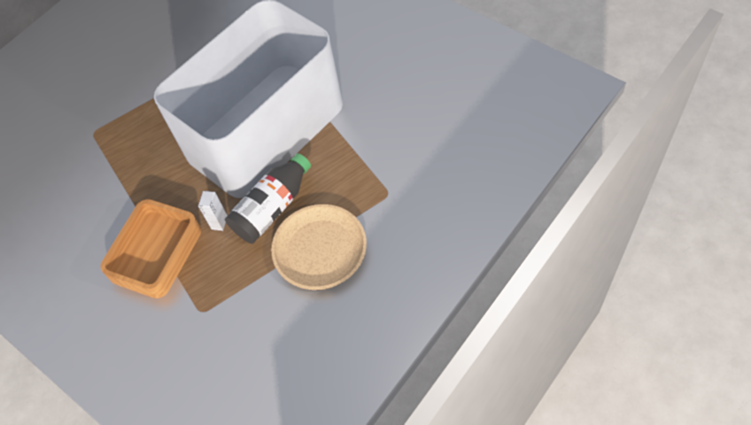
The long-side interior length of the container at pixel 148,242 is 0.12 m.
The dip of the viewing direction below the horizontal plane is 59 deg.
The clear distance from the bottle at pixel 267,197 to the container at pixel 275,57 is 0.01 m.
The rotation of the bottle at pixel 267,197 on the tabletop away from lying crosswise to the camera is 53 deg.
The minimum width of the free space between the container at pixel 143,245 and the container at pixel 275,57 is 0.07 m.
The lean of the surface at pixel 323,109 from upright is 0 deg.
